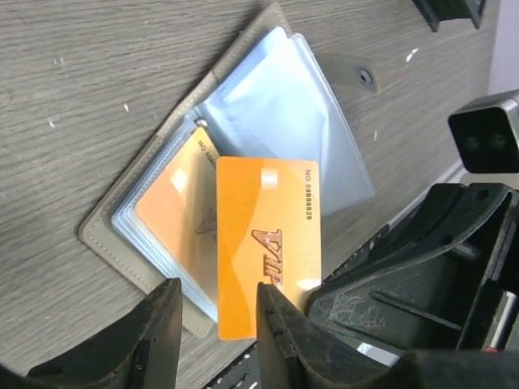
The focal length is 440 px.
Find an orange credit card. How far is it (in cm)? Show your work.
Location: (267, 194)
Opposite edges: (217, 248), (320, 246)
Size in the image = sqrt((320 - 217)^2 + (248 - 246)^2) = 103 px
True size: about 5.2 cm
Depth = focal length * true size / size in the image = 440 * 5.2 / 103 = 22.2 cm
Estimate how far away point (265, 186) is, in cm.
20.6
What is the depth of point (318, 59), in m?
0.283
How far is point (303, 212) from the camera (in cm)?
21.2
